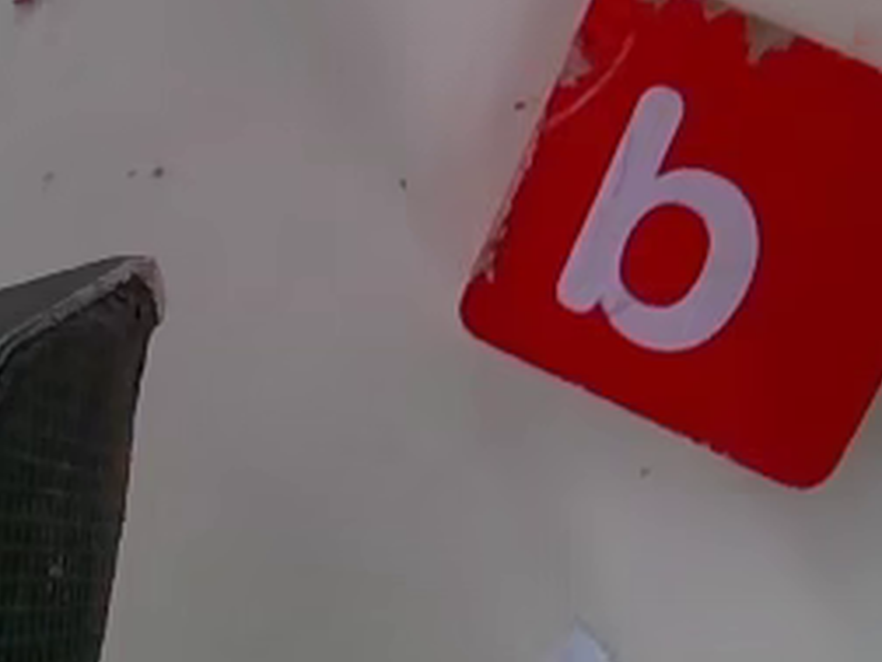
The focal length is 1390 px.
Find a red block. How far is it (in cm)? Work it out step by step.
Pixel: (736, 204)
Endpoints: (644, 412), (808, 44)
Size in the image = √((808 - 644)² + (412 - 44)²) = 403 px
Real size ≈ 3.2 cm
Depth = focal length × real size / size in the image = 1390 × 3.2 / 403 = 11.0 cm
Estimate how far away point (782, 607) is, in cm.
12.1
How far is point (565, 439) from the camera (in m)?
0.12
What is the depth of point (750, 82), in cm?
10.7
